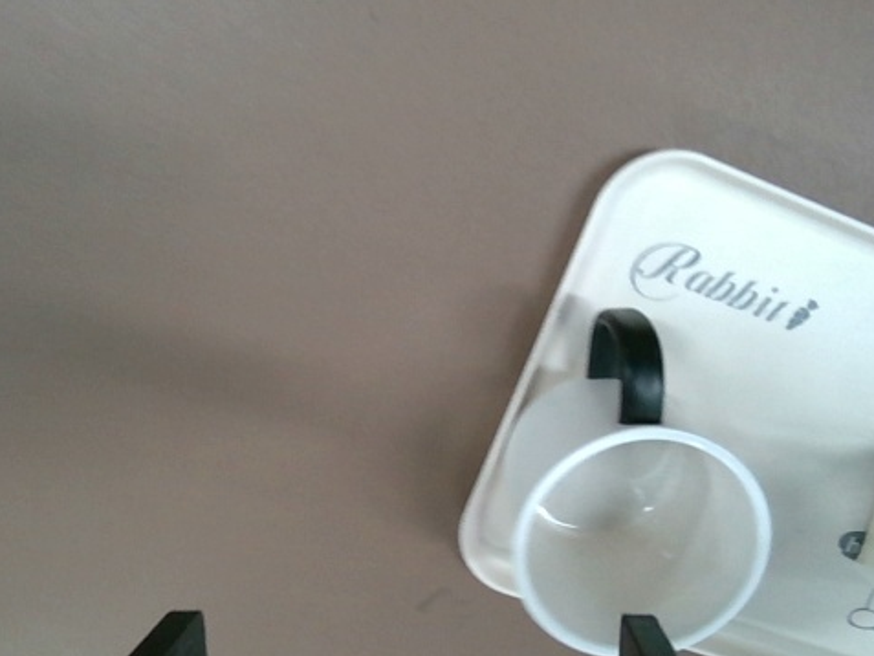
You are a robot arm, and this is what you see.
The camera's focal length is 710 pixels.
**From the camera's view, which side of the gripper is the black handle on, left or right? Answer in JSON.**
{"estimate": "right"}

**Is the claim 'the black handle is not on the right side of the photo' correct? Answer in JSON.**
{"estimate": "no"}

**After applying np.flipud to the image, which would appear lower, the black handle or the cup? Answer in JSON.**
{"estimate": "the black handle"}

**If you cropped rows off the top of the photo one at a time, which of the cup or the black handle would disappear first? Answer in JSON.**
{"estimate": "the black handle"}

